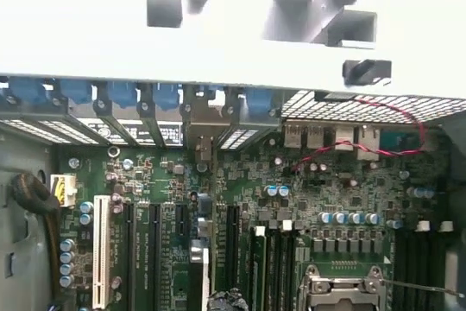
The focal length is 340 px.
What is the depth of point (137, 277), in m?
0.271
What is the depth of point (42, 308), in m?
0.252
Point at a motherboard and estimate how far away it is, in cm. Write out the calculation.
Position in the image: (295, 234)
Endpoints: (61, 245), (394, 239)
Size in pixels = √((394 − 61)² + (245 − 239)²) = 333 px
Physical size ≈ 27.1 cm
Depth = focal length × physical size ÷ size in pixels = 340 × 27.1 ÷ 333 = 27.7 cm
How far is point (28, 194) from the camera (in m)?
0.202
